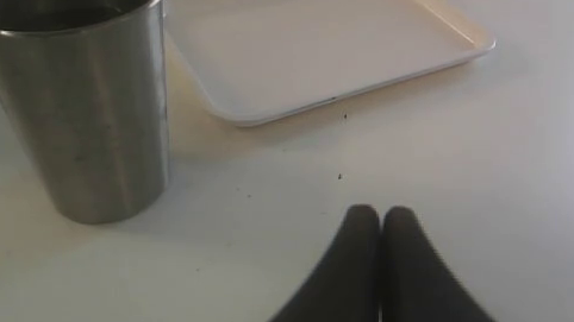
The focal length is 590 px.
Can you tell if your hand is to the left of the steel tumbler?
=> No.
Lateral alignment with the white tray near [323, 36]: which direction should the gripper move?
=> left
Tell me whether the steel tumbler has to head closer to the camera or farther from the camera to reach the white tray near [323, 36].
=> farther
